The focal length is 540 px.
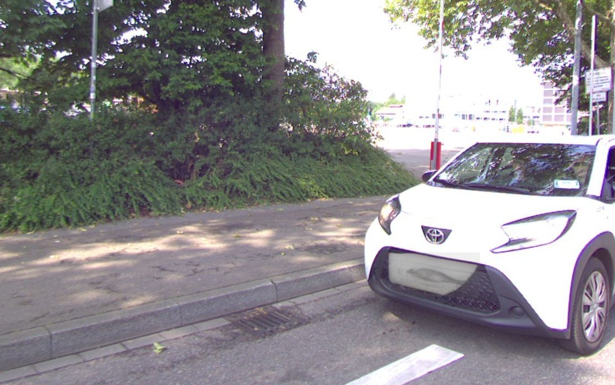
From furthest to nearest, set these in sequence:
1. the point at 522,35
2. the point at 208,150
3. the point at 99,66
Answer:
the point at 522,35 > the point at 208,150 > the point at 99,66

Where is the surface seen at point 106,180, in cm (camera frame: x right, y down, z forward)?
(-273, -14, 718)

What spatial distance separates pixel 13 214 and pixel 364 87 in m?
7.39

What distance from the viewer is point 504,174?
20.6ft

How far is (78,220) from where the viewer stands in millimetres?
6858

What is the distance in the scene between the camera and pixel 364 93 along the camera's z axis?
447 inches

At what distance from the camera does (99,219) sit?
708cm

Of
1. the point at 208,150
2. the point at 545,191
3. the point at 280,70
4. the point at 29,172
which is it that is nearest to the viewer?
the point at 545,191

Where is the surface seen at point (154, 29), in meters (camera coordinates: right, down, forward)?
(-2.41, -2.45, 8.16)

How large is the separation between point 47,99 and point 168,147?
6.03ft

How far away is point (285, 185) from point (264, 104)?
5.19 ft

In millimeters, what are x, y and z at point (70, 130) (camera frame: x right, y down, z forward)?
(-3100, -767, 6838)

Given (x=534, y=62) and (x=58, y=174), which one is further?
(x=534, y=62)

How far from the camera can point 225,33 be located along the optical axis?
893 cm

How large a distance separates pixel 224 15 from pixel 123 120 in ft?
9.69

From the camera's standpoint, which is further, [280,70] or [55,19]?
[280,70]

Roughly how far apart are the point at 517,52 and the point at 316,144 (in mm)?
20971

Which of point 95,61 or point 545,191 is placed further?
point 95,61

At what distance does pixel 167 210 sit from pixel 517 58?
961 inches

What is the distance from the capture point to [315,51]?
11.1 metres

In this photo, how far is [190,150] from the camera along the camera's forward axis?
8.57 meters

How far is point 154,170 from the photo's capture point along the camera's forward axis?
8213 millimetres

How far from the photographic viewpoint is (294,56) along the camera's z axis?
10.8 meters
